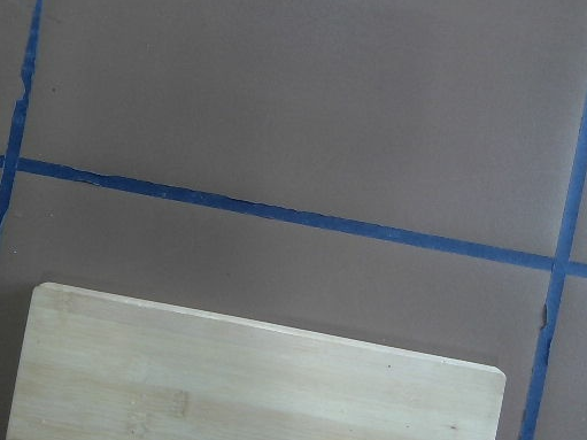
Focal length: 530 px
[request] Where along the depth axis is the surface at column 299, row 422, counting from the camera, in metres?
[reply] 0.375 m
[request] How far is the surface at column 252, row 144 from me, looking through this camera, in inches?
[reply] 15.0 in
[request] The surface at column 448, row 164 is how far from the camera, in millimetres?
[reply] 386 mm
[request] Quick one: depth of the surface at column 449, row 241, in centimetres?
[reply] 38.7 cm
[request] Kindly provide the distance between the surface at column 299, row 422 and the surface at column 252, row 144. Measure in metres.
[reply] 0.198 m
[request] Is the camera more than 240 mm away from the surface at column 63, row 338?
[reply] Yes
